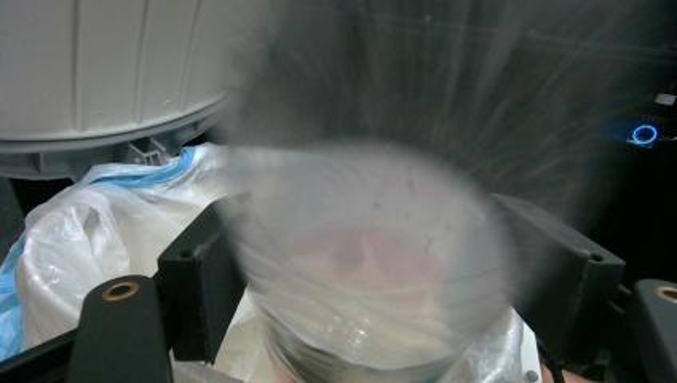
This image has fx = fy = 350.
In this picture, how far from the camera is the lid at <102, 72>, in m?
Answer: Maybe 0.166 m.
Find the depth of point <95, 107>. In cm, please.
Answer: Estimated at 17.2 cm.
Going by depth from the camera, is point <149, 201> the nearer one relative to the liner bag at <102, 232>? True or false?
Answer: false
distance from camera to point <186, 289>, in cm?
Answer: About 6.8 cm from the camera.
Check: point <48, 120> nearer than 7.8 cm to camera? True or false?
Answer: false
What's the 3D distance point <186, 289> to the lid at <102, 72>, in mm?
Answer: Around 150 mm.
